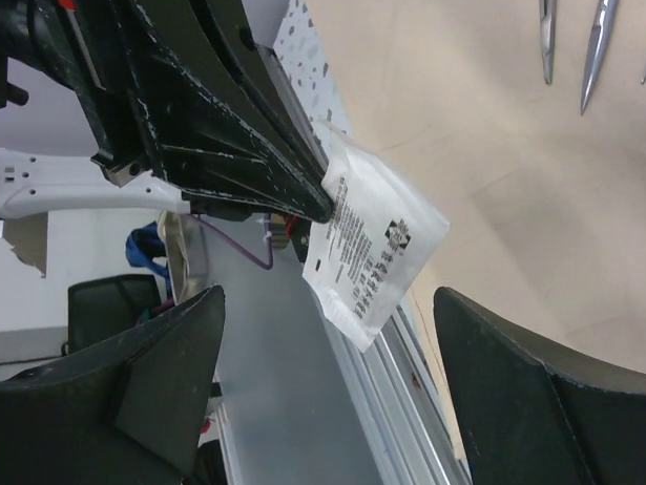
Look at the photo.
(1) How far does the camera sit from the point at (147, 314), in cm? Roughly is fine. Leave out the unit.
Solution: 193
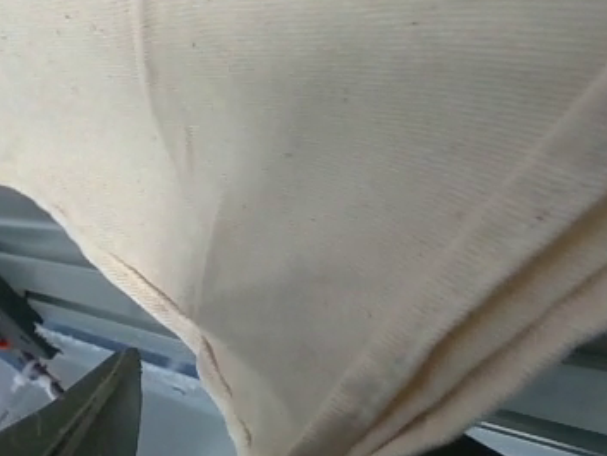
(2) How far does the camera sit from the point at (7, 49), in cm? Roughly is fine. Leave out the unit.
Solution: 12
